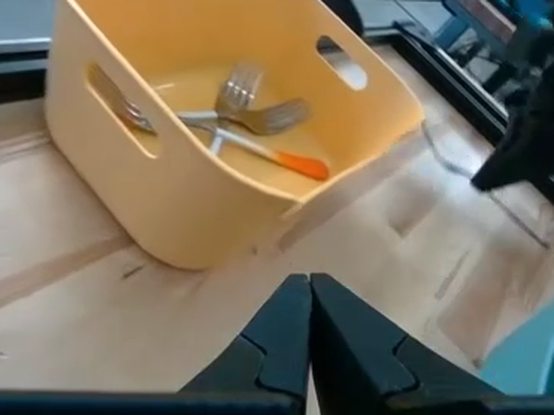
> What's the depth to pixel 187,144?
That's 165 millimetres.
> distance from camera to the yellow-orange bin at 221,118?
The depth is 316 millimetres.
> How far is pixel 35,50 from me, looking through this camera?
Roughly 242 millimetres from the viewpoint.
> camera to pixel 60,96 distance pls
Roughly 208 millimetres.
